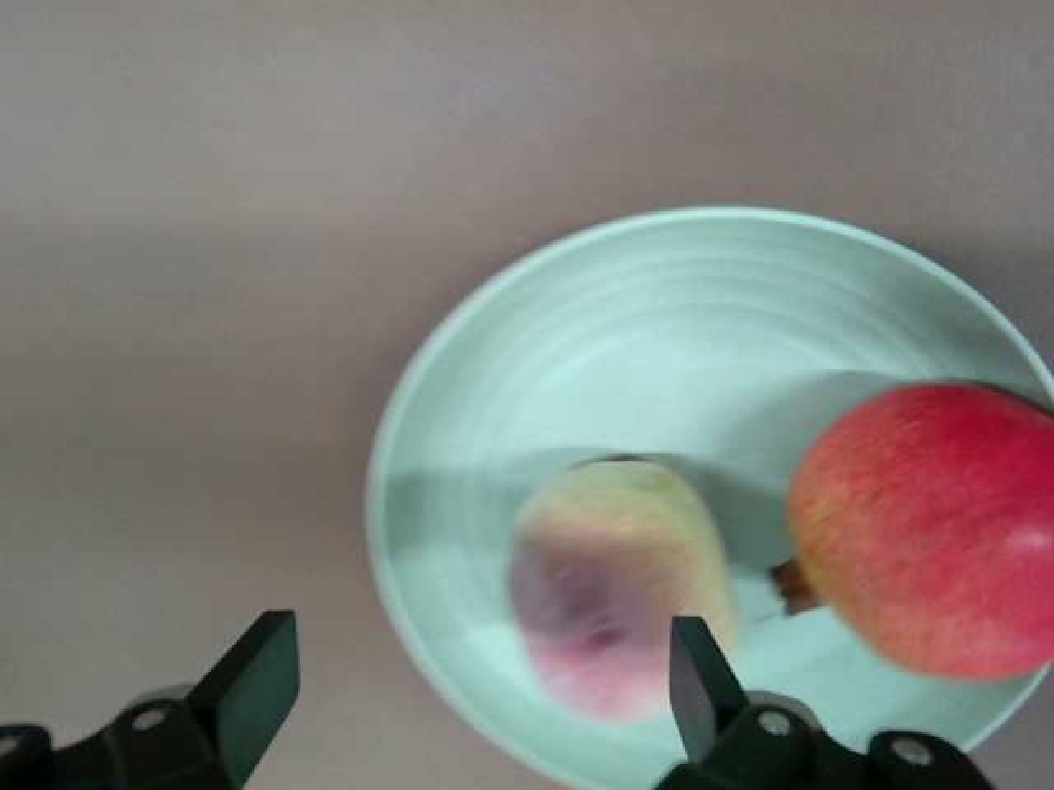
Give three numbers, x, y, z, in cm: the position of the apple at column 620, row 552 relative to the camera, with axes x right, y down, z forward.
2.5, 4.4, 18.2
